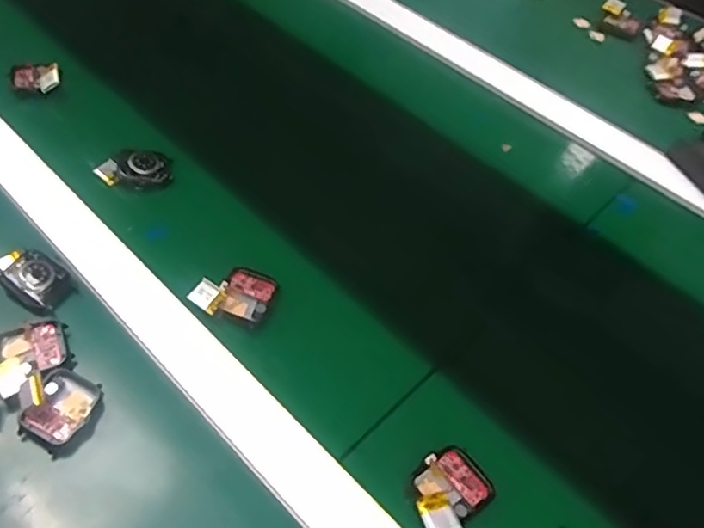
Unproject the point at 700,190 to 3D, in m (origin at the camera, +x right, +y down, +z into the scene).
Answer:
(0.288, -0.064, 0.605)

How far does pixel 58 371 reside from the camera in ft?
1.153

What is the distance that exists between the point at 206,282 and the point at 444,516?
0.202 m

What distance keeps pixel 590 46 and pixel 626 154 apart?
0.191m

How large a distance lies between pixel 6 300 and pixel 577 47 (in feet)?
2.147

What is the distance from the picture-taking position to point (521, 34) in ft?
2.499

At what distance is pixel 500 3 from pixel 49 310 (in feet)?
2.166

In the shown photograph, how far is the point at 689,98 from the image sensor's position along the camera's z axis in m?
0.701

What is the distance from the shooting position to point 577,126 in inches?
24.81

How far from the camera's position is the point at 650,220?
591 millimetres

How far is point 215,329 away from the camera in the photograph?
408mm

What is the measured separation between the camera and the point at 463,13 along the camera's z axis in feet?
2.544

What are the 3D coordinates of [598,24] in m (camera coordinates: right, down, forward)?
(0.266, -0.272, 0.769)

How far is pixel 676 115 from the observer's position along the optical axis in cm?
68.5

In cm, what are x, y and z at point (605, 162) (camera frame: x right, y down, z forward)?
(21.6, -9.1, 61.1)

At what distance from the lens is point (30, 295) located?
386 millimetres
